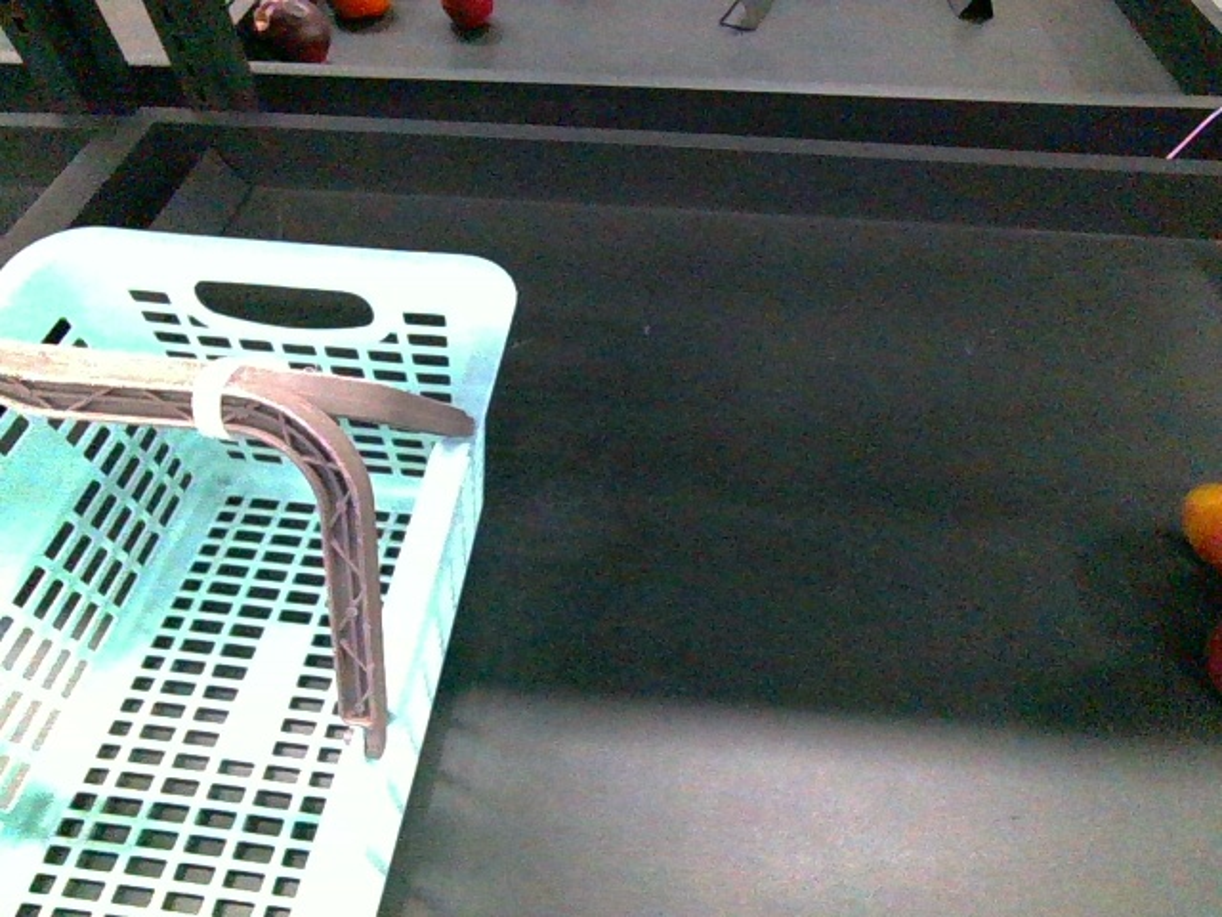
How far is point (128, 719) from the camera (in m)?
0.460
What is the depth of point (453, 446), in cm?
32.9
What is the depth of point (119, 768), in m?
0.448
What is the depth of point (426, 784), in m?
0.436
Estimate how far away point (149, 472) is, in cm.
51.5
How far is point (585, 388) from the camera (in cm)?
67.9
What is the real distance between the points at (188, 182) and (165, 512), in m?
0.413
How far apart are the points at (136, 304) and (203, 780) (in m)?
0.297
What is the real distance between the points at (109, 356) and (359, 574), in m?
0.098
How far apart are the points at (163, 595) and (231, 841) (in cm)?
17.5
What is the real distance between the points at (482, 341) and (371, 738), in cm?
20.6
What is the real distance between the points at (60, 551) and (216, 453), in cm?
11.8
